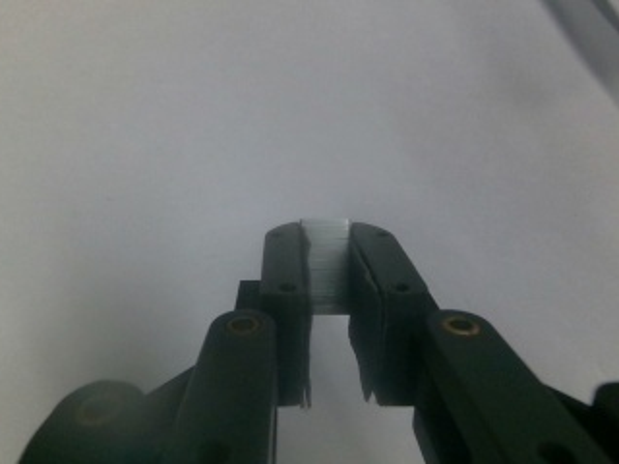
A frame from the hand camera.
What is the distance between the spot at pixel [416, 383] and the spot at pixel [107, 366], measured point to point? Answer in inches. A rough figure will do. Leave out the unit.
4

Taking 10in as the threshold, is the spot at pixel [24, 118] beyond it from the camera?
Nope

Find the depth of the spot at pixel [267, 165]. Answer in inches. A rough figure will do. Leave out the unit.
6

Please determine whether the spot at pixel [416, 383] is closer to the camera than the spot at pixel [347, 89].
Yep

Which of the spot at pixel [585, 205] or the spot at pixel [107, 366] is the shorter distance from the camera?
spot at pixel [107, 366]

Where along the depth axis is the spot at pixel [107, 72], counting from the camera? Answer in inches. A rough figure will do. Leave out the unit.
6

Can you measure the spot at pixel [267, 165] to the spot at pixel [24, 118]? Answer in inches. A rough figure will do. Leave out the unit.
4

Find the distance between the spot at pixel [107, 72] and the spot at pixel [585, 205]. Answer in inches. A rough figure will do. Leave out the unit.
7

